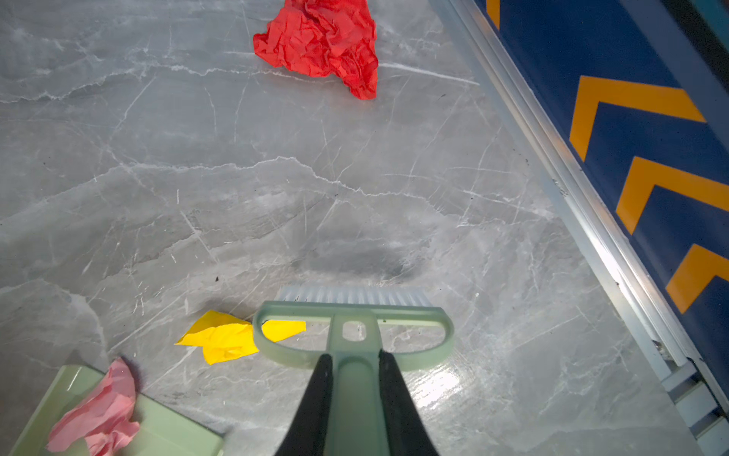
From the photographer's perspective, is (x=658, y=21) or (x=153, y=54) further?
(x=153, y=54)

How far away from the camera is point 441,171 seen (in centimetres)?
22.0

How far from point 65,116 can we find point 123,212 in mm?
99

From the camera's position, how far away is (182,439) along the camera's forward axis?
0.19m

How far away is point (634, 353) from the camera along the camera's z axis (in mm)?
204

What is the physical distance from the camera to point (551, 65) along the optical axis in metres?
0.26

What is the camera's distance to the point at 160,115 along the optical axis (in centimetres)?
22.2

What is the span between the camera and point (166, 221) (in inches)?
8.27

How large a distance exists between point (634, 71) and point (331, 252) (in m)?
0.28

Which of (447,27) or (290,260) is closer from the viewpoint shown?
(290,260)

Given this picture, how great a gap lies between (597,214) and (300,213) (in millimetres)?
304

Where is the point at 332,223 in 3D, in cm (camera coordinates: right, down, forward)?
(-1.9, 0.3, 21.3)

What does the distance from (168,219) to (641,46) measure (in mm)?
389

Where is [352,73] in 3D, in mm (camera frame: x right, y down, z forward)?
(-2, -114, 214)

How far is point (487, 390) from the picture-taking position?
0.20 m

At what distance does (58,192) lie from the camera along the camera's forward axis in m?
0.21

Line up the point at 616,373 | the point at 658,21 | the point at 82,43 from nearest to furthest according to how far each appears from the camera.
the point at 658,21, the point at 616,373, the point at 82,43
